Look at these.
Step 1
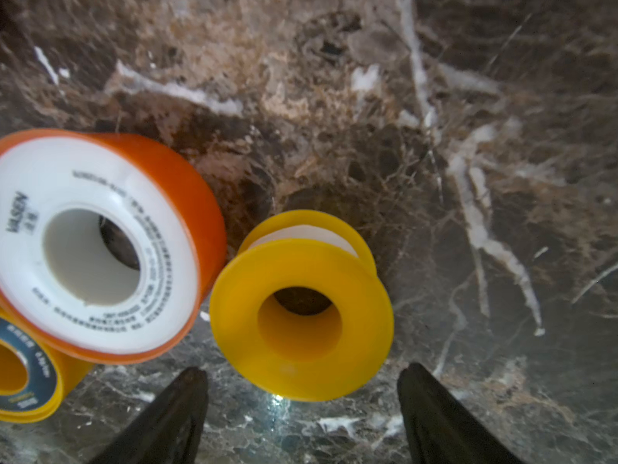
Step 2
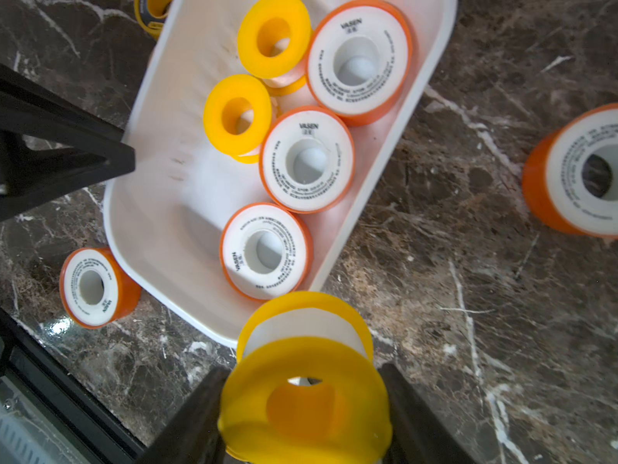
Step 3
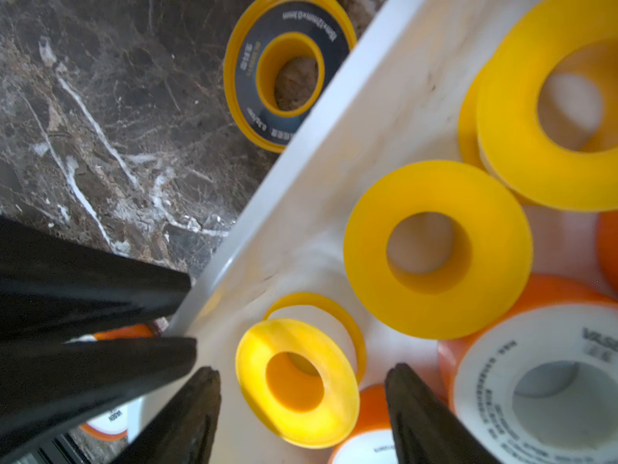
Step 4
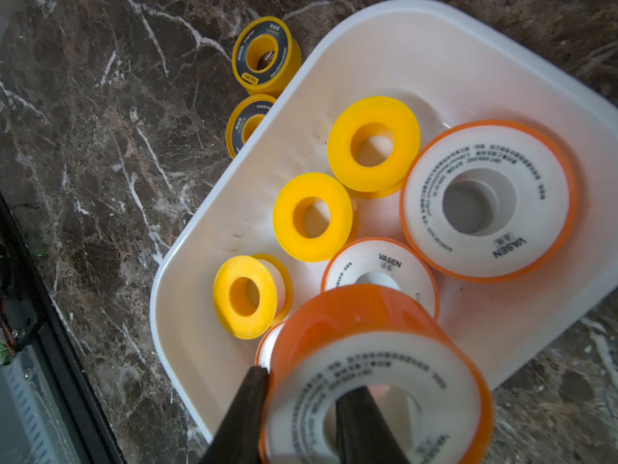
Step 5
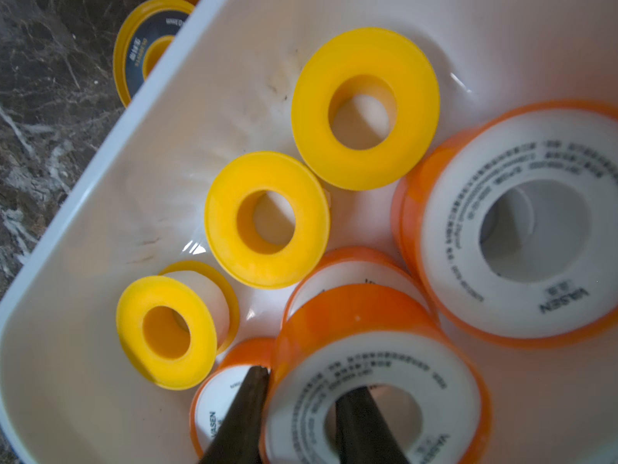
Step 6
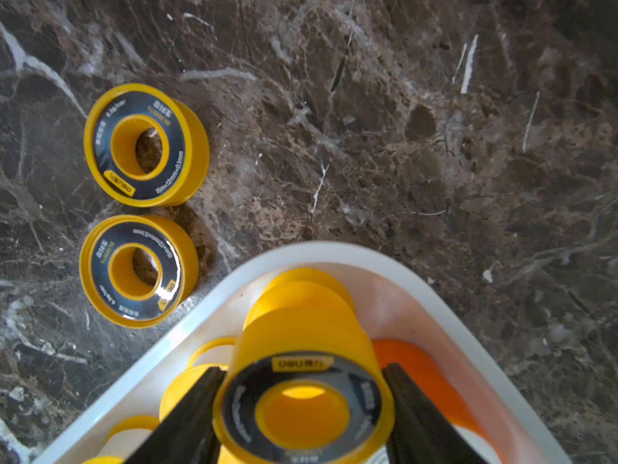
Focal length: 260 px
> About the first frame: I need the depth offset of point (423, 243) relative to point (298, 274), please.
about 2.2cm
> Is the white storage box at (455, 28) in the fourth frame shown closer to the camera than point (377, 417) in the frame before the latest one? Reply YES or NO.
NO
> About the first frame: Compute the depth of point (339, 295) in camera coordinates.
about 7.8cm
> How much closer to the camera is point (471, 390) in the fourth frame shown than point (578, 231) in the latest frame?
6.7cm
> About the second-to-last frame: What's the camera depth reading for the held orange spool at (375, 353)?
about 7.2cm
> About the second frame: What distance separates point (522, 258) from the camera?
about 18.6cm
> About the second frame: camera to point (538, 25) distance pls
about 17.9cm
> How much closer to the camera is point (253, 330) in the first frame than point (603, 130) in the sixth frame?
5.1cm
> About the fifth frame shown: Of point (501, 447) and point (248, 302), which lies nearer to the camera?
point (501, 447)
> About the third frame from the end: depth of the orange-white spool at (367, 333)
about 7.0cm
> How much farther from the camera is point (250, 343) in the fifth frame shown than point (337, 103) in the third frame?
8.9cm
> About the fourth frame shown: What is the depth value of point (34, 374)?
about 30.9cm
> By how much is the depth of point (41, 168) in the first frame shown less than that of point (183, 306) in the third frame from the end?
11.7cm
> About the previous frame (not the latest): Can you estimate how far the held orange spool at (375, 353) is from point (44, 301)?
about 12.5cm
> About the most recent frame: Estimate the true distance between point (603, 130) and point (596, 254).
about 6.0cm
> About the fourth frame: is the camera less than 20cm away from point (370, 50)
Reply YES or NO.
YES
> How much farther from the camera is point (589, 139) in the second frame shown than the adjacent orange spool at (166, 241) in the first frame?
8.0cm
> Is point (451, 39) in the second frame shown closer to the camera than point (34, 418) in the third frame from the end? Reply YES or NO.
YES
